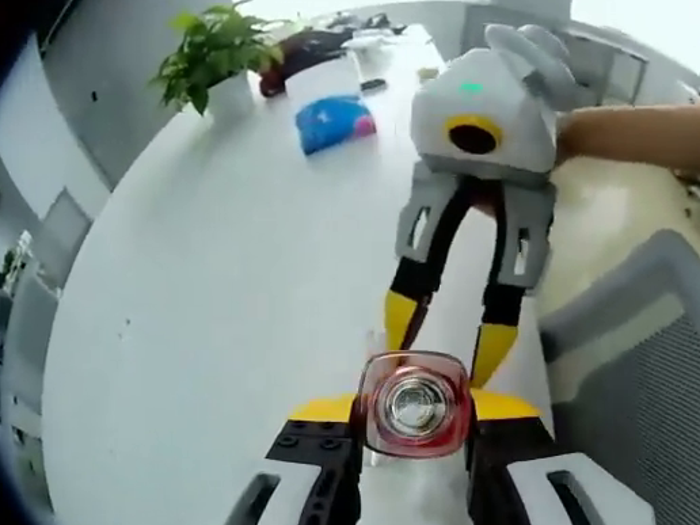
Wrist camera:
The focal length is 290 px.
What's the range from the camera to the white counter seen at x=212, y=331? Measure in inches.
About 12.7 inches

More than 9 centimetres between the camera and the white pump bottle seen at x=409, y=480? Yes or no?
Yes

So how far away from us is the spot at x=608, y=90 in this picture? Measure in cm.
About 110.7 centimetres

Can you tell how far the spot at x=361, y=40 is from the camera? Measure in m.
About 0.697 metres

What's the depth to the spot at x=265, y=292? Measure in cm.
About 33.3 centimetres

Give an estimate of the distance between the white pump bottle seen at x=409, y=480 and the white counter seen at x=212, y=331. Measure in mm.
About 273 millimetres

